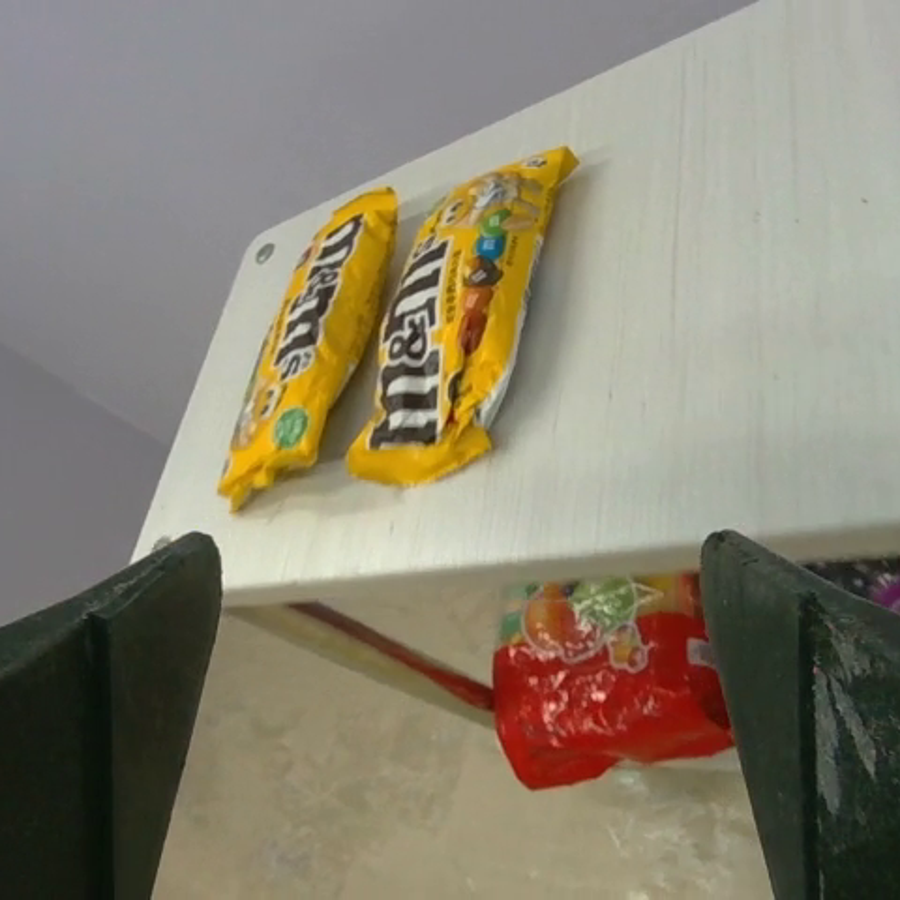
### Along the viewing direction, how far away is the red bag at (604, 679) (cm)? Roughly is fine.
43 cm

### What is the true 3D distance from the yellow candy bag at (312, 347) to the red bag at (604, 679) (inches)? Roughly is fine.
10 in

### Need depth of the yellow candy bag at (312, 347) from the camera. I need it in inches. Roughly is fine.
11 in

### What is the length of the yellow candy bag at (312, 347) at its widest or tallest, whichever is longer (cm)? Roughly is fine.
13 cm

